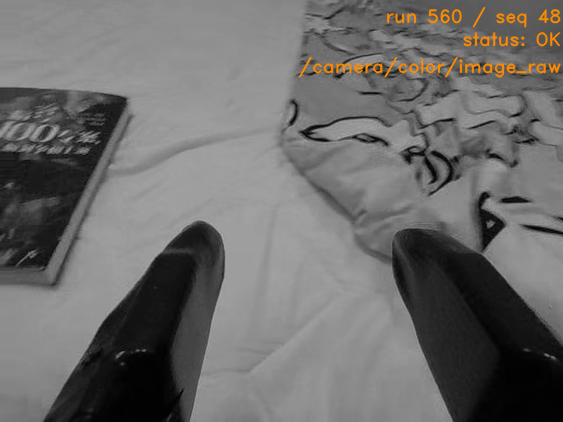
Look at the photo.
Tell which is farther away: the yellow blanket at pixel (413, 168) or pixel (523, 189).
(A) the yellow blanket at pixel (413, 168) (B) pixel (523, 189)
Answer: (B)
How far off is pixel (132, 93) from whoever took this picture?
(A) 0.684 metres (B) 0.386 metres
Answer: (B)
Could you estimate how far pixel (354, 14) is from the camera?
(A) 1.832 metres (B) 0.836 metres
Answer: (B)
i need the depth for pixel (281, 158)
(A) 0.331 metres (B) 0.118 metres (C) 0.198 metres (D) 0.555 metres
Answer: (A)
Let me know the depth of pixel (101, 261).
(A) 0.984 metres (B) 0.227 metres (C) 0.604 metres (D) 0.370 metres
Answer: (B)
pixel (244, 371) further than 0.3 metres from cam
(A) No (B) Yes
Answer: (A)
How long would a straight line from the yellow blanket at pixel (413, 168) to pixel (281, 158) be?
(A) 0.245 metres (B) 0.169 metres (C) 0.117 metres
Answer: (C)
